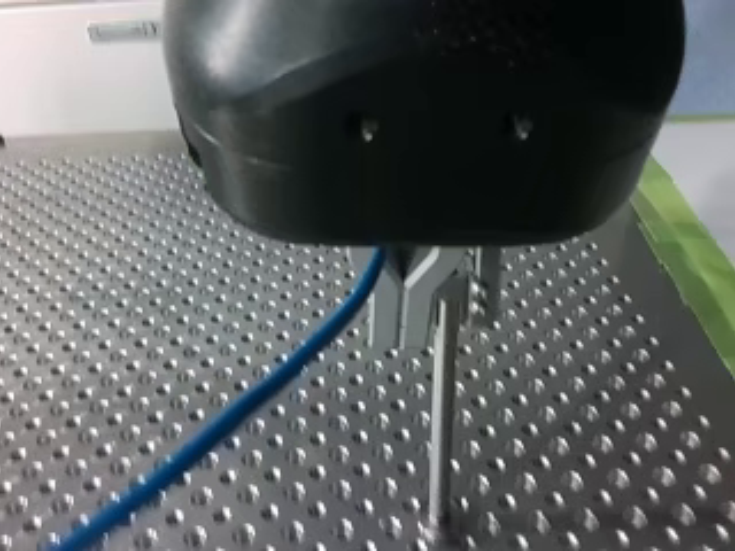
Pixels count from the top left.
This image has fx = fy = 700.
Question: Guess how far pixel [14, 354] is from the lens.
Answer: 38.5 cm.

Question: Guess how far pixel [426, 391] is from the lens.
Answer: 35.3 cm.

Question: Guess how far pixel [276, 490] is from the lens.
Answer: 30.2 cm.

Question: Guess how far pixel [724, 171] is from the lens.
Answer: 56.6 cm.

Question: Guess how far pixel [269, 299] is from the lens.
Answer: 42.4 cm.

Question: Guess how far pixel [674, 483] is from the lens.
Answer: 30.1 cm.

